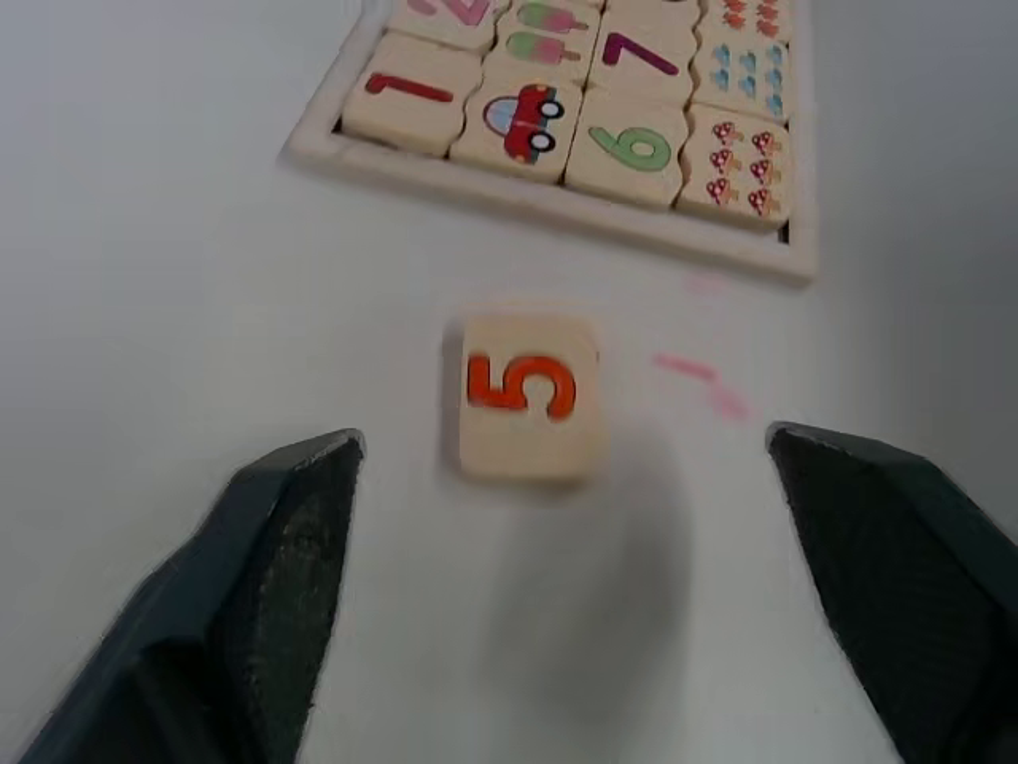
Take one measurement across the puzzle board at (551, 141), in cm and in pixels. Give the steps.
True span ~ 13.7 cm
Opposite edges: (290, 141), (813, 141)
Span in pixels = 813 - 290 = 523 px
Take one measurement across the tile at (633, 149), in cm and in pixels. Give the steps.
True span ~ 2.7 cm
Opposite edges: (574, 137), (677, 159)
Span in pixels = sqrt((677 - 574)**2 + (159 - 137)**2) = 105 px
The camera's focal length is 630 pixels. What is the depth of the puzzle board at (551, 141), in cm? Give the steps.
Depth = focal length * true span / span in pixels = 630 * 13.7 / 523 = 16.5 cm
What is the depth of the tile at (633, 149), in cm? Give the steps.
Depth = focal length * true span / span in pixels = 630 * 2.7 / 105 = 16.2 cm
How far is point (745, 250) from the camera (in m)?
0.15
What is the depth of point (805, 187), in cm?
16.0
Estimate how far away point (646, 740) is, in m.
0.10
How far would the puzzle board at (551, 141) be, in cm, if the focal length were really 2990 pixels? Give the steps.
Depth = focal length * true span / span in pixels = 2990 * 13.7 / 523 = 78.3 cm
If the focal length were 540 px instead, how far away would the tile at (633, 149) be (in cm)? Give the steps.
Depth = focal length * true span / span in pixels = 540 * 2.7 / 105 = 13.9 cm
